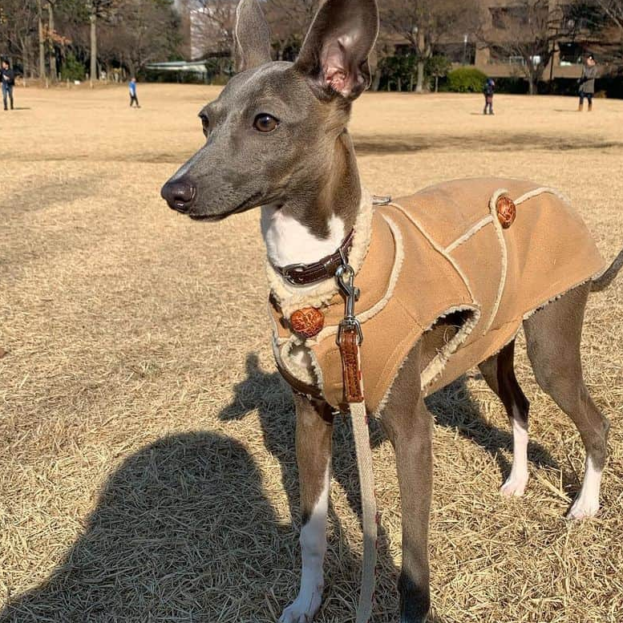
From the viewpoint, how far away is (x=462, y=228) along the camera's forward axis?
2.42 metres

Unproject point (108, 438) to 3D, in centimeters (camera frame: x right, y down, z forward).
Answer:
(-103, 64, 354)

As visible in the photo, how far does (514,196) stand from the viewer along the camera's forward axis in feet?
8.75

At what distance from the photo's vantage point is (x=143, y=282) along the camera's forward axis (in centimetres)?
609

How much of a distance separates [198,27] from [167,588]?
233 ft

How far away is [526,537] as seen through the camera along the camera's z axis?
2725 millimetres

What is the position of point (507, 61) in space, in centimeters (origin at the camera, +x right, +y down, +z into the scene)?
(1640, -2083, 5793)

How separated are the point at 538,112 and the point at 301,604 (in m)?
29.3

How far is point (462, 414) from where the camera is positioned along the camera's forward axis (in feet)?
12.2

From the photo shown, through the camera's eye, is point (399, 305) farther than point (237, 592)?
No

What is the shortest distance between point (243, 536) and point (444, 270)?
54.8 inches

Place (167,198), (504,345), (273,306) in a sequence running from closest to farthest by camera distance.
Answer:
(167,198)
(273,306)
(504,345)

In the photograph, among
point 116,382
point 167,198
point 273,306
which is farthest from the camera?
point 116,382

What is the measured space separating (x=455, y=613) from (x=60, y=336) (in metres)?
3.47

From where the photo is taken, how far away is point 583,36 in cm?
5102

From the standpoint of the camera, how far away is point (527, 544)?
2676 mm

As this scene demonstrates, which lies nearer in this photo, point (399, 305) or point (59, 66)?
point (399, 305)

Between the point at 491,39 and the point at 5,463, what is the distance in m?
60.2

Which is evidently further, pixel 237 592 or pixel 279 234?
pixel 237 592

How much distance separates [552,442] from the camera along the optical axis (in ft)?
11.2

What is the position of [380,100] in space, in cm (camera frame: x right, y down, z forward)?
(388, -1177, 3908)

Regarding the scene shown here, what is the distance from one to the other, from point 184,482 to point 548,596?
5.37ft

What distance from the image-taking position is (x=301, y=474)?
7.85 feet
